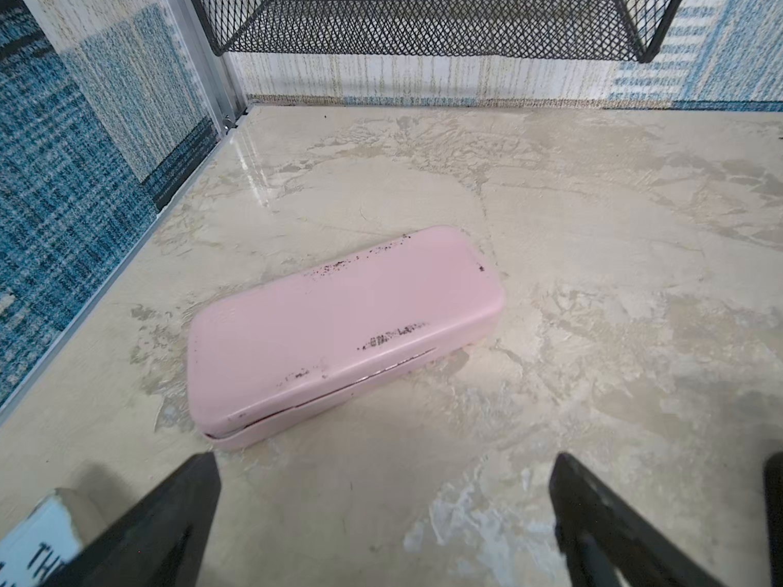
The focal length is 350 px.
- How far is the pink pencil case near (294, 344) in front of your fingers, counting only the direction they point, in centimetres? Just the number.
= 7.5
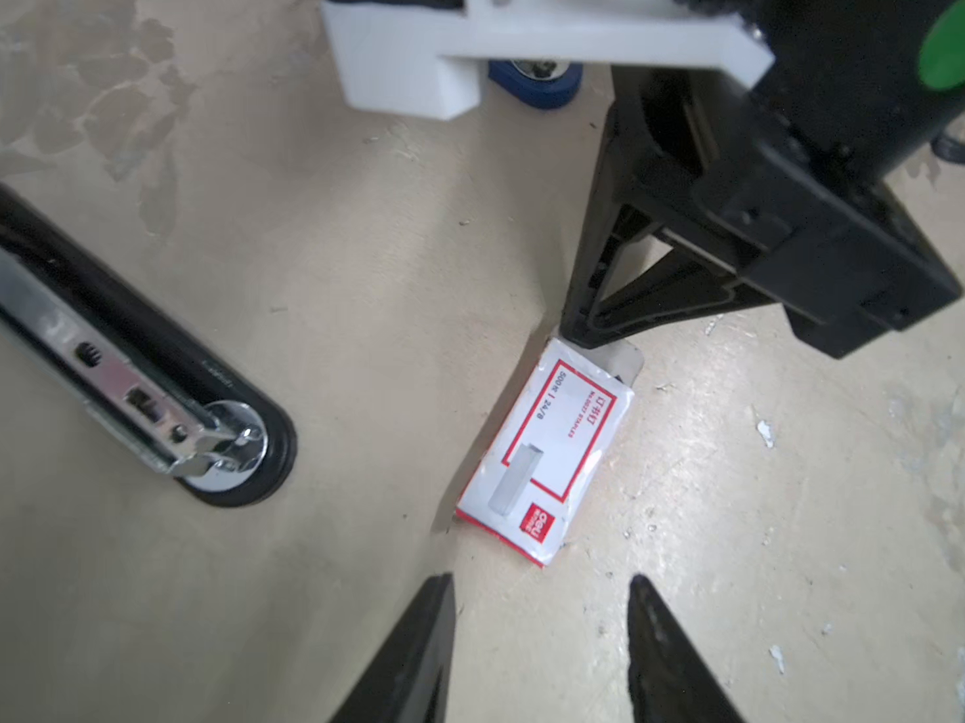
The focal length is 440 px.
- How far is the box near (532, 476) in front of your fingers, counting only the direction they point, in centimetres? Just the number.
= 6.4
